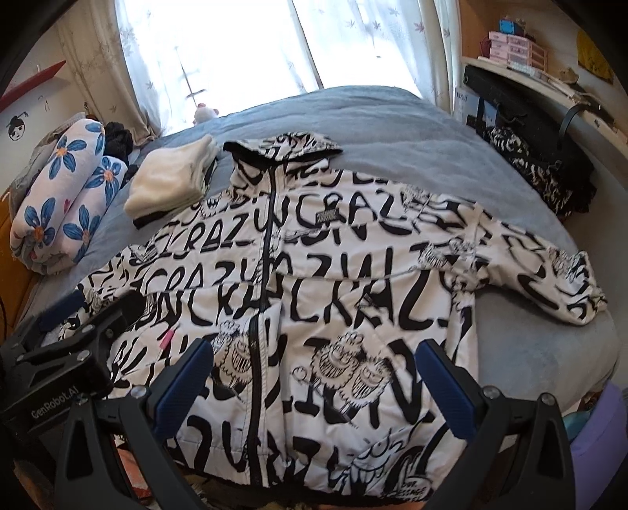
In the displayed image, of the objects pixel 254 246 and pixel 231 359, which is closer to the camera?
pixel 231 359

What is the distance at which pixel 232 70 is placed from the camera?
2.963ft

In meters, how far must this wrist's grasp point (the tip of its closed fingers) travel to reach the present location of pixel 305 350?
0.112

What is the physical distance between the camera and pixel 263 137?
67.9cm

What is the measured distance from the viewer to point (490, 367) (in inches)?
7.25

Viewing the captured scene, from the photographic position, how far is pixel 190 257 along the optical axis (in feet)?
1.213

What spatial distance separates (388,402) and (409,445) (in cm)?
4.6

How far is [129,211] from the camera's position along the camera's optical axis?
0.494 metres

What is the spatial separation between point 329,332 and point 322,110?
0.843 m

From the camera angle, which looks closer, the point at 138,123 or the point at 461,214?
the point at 461,214

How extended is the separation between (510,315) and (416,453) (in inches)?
7.42

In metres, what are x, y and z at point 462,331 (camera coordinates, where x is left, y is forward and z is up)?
(-0.144, 0.199, -0.061)

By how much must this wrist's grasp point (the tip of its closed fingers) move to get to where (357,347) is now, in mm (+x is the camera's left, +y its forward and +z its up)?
(-41, 97, -42)

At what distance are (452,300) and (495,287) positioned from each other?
7.4 centimetres

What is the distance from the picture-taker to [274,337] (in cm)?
22.1

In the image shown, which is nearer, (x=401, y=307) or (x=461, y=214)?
(x=401, y=307)

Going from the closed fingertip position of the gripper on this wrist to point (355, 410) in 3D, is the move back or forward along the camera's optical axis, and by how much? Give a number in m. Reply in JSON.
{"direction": "forward", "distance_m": 0.056}

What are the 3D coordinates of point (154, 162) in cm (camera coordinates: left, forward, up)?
(48.2, 55.2, 31.6)

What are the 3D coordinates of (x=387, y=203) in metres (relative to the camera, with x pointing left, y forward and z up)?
(-0.114, 0.360, 0.103)

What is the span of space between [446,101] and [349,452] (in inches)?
57.04

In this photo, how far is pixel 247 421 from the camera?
17.9 cm

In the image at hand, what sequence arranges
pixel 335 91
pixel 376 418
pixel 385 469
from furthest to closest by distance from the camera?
pixel 335 91
pixel 376 418
pixel 385 469

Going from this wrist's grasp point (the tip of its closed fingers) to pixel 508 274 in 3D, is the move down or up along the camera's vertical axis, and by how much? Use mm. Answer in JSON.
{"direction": "up", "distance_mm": 30}

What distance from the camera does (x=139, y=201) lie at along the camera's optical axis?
49.0 cm

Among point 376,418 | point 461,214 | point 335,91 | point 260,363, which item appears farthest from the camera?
point 335,91

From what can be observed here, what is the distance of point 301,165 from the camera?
1.519 ft

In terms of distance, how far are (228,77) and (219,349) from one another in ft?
4.502
